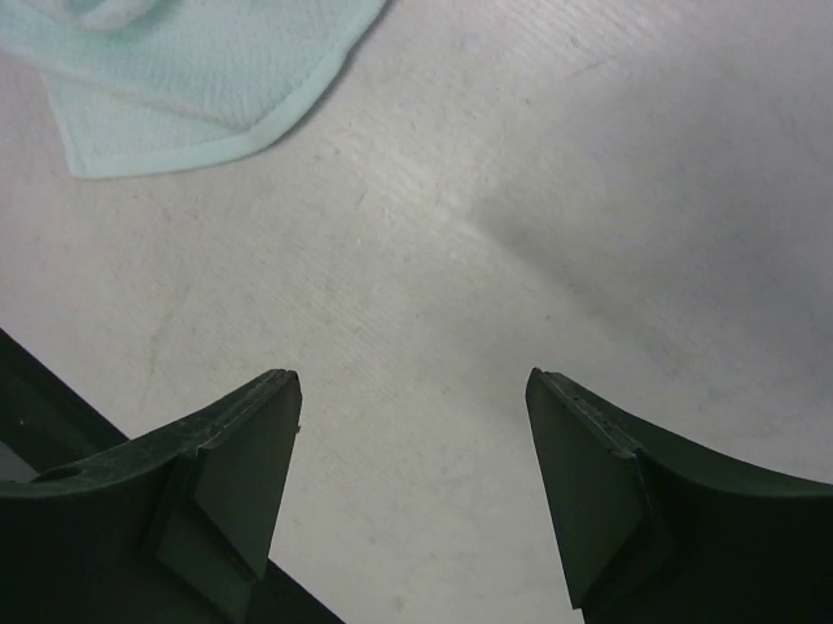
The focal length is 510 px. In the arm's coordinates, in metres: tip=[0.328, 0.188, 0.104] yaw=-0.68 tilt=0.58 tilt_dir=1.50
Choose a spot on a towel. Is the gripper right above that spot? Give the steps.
Towel: pixel (163, 85)
Going straight down, the gripper lands at: (482, 272)
Gap right in the picture ≈ -0.170 m
Gap up in the picture ≈ 0.080 m
Picture right, in the arm's axes = (cos(yaw), sin(yaw)) = (cos(-0.68), sin(-0.68)) = (0.778, -0.629)
Picture up, in the arm's axes = (-sin(yaw), cos(yaw)) = (0.629, 0.778)
Move = gap right × picture right + gap up × picture up = -0.170 × (0.778, -0.629) + 0.080 × (0.629, 0.778) = (-0.082, 0.169) m
Goal = tip + move = (0.328, 0.188) + (-0.082, 0.169) = (0.246, 0.357) m
Length of the move = √((-0.082)² + 0.169²) = 0.188 m
Lined up (within 0.02 m)? 0.188 ≥ 0.02, so no
